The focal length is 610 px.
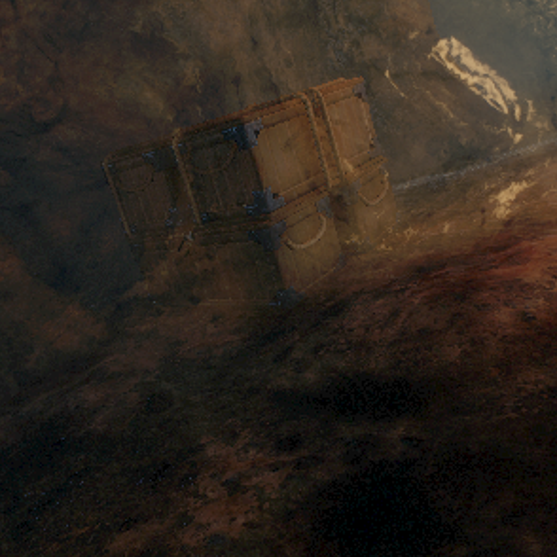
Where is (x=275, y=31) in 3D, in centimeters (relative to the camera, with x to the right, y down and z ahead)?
(-9, -406, 991)

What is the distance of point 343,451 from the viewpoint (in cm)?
310

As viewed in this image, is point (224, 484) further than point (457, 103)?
No

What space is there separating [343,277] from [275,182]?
1096mm

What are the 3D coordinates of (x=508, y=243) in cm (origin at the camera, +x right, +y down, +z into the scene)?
(187, -30, 527)

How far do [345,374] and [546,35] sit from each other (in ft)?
60.9

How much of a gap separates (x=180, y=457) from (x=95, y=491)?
1.69 ft

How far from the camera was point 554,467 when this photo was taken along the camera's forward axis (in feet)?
8.70

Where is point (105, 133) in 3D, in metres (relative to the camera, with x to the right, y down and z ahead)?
(-2.53, -2.09, 8.47)

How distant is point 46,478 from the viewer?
3742 millimetres

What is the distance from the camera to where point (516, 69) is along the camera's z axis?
739 inches

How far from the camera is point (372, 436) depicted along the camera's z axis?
322 centimetres

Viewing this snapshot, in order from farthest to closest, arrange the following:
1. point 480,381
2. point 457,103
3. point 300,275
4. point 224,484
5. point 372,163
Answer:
point 457,103 → point 372,163 → point 300,275 → point 480,381 → point 224,484

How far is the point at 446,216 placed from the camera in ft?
22.5

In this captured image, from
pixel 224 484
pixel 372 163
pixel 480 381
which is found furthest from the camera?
pixel 372 163

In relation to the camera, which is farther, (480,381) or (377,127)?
(377,127)

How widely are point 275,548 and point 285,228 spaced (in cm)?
328

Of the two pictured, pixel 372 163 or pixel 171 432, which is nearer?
pixel 171 432

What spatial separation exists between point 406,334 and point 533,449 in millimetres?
1369

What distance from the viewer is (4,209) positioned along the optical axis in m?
7.63

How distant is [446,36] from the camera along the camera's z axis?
1862 centimetres

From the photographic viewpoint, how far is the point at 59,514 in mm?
3215

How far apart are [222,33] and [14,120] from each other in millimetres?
3468
